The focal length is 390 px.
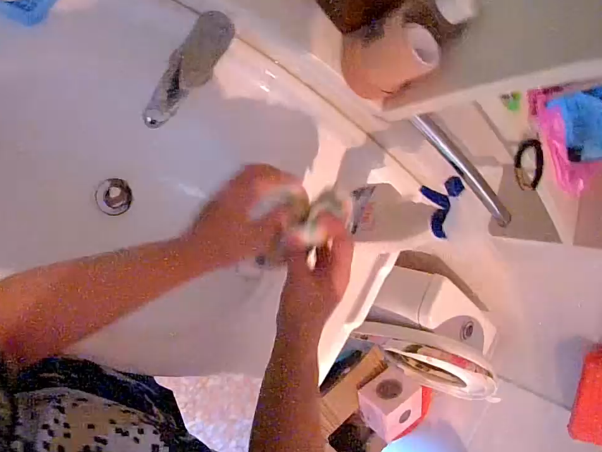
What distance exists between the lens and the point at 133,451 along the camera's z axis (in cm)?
19.4

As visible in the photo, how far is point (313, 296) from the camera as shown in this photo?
1.260ft

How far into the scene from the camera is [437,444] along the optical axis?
1438 mm

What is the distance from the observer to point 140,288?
0.321m

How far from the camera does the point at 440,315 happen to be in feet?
2.868

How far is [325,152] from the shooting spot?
579 mm

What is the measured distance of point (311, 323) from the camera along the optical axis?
38.8cm

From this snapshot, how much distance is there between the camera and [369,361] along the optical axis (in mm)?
938

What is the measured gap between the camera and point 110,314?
0.982 ft
